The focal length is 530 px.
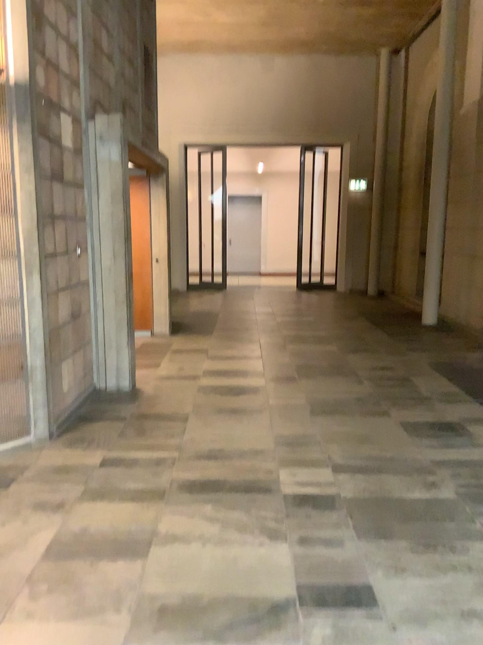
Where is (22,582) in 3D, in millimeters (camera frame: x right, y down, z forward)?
(-851, 1040, 2090)

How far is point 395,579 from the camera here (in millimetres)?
2127

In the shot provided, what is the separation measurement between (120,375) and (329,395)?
177cm

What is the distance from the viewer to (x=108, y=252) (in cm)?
446

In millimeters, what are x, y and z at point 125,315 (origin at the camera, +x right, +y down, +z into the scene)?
(-975, -4, 4547)

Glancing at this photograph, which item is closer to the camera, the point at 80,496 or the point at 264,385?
the point at 80,496

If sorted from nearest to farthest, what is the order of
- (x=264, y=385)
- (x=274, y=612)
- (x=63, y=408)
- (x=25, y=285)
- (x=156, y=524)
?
(x=274, y=612) → (x=156, y=524) → (x=25, y=285) → (x=63, y=408) → (x=264, y=385)

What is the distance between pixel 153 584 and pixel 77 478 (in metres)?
1.06

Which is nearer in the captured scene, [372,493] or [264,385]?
[372,493]

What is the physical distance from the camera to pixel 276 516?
2580mm

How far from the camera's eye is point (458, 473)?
120 inches

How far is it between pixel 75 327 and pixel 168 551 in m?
2.18

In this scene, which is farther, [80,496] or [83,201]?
[83,201]

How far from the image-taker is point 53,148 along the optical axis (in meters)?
3.55

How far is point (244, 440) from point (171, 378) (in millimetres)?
1630

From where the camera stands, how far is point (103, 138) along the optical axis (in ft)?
14.4

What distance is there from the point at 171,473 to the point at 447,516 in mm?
1466

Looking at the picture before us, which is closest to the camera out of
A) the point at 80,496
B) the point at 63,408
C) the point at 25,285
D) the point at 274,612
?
the point at 274,612

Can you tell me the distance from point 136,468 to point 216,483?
20.0 inches

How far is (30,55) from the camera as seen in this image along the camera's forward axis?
3.17 meters

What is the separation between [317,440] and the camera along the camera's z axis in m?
3.51

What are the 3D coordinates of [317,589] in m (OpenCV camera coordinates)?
(0.29, 1.05, 2.06)

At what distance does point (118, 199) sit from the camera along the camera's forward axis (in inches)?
176
